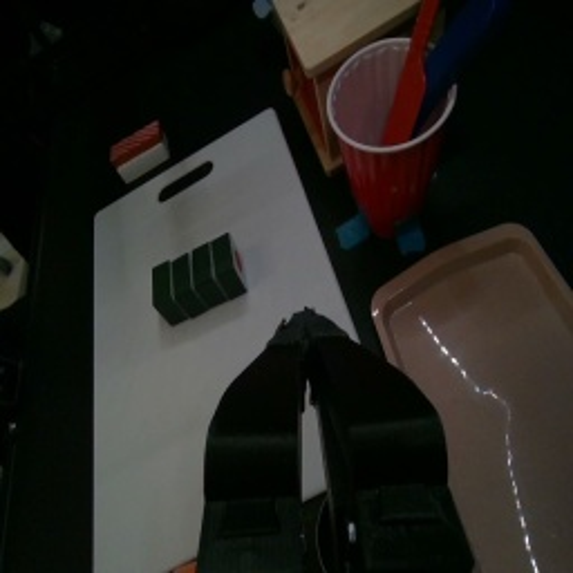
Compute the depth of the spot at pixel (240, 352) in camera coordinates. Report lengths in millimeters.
I'd say 357 mm.

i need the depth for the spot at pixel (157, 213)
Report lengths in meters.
About 0.483 m from the camera.

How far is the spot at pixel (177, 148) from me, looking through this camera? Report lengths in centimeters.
I'd say 53.2 cm.

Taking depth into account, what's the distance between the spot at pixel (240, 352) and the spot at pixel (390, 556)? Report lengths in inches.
Just about 11.9 in.

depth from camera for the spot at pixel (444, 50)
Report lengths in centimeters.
Around 26.0 cm.

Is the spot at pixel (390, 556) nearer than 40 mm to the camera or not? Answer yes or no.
no

